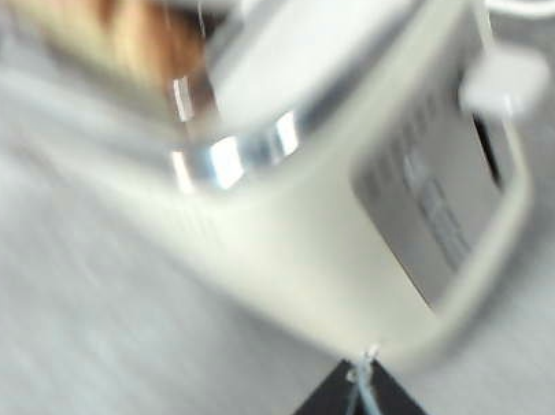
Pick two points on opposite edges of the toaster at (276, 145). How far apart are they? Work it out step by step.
True size ~ 24.0 cm
Edge pixels: (26, 145), (520, 145)
Apparent size = 520 - 26 = 494 px
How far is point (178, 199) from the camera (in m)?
0.218
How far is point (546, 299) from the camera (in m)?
0.326
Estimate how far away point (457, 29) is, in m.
0.224
